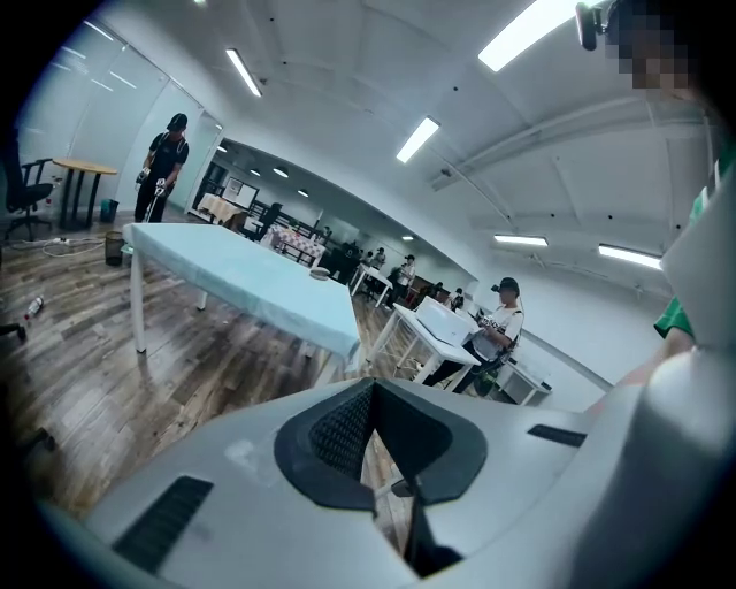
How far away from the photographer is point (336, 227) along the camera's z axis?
501.9 centimetres

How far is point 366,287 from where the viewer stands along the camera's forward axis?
5.079 meters

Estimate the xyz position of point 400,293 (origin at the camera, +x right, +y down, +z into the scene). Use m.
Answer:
(0.795, 0.011, 4.778)

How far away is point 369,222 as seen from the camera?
502.6 centimetres

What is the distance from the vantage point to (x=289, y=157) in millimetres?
2927

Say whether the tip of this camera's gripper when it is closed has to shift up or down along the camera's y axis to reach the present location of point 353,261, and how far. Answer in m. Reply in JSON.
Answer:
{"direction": "up", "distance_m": 0.583}

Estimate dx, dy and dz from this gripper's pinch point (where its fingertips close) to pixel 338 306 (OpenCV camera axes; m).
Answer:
(-0.190, 0.018, 0.824)

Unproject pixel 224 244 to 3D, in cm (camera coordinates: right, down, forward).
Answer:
(-84.1, -28.1, 79.9)

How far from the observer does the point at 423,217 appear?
12.719ft

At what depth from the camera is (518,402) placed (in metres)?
2.570

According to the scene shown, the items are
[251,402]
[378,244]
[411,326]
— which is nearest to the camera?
[251,402]

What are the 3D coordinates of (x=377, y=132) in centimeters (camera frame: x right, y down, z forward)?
(11.8, -338.5, 288.3)

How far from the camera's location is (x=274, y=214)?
2.831m

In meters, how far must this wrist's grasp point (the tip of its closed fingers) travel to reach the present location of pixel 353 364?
0.649

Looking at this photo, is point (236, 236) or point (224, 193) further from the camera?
point (224, 193)

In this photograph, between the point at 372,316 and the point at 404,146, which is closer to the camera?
the point at 404,146

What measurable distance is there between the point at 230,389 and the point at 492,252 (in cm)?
606.5

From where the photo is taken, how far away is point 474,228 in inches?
159.80

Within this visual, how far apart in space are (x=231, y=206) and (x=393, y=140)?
11.291 feet

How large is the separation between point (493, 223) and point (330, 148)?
4.074 m

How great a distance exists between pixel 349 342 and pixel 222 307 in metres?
1.472

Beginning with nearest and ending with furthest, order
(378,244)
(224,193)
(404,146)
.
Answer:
(404,146) < (224,193) < (378,244)

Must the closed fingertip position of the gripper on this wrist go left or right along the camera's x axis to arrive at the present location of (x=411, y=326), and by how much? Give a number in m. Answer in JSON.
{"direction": "right", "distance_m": 0.351}

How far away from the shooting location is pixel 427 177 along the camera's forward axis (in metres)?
3.575

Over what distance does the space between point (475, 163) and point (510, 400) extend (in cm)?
457.8

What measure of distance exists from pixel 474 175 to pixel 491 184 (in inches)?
14.50

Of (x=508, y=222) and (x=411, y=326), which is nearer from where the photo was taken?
(x=411, y=326)
